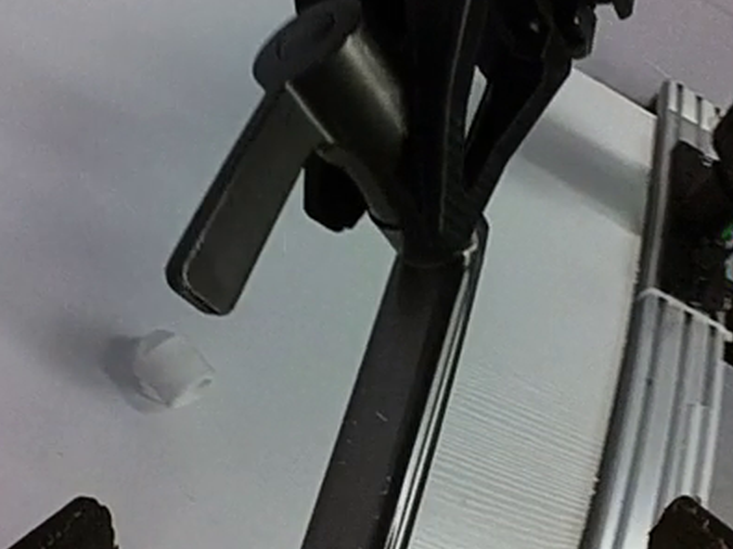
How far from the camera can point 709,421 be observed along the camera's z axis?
0.461m

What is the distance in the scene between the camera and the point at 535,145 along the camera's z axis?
57.3 centimetres

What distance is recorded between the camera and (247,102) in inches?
19.96

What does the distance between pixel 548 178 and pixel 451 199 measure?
17.40 inches

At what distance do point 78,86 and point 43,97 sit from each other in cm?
3.1

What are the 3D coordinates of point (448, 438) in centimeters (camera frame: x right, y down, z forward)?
(5.4, 11.1, 41.6)

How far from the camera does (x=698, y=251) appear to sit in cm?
53.3

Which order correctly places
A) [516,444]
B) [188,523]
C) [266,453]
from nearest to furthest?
[188,523]
[266,453]
[516,444]

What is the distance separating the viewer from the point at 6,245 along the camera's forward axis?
15.49 inches

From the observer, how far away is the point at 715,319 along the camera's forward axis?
513 millimetres

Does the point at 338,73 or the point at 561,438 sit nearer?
the point at 338,73

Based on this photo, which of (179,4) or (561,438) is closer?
(561,438)

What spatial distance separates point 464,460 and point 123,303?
250 millimetres

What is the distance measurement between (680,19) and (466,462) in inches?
20.20

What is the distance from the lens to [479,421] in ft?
1.403

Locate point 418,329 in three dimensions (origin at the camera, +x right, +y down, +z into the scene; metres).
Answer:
(0.013, 0.014, 0.163)

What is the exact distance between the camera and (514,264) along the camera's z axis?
50.0cm

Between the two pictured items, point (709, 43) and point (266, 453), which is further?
point (709, 43)

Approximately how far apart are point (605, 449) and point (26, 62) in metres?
0.566

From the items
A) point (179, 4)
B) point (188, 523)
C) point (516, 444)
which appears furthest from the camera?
point (179, 4)

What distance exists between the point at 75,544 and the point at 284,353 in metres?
0.331

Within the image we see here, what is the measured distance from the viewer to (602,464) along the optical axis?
434 millimetres

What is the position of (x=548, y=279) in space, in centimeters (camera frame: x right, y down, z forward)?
(14.8, 0.5, 50.2)
